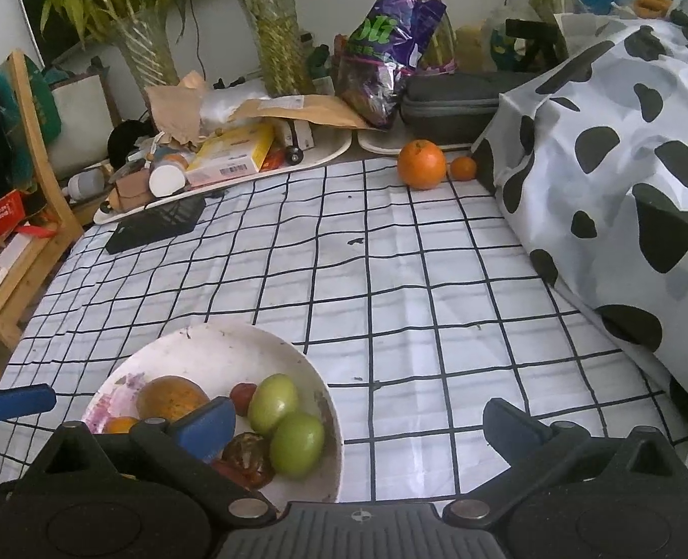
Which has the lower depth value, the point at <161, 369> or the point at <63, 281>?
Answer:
the point at <161, 369>
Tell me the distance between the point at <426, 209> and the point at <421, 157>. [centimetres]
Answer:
around 5.4 cm
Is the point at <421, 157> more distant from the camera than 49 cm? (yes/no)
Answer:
no
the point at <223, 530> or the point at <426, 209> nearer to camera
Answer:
the point at <223, 530>
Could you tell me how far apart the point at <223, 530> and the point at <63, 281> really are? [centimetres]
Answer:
around 54.5 cm
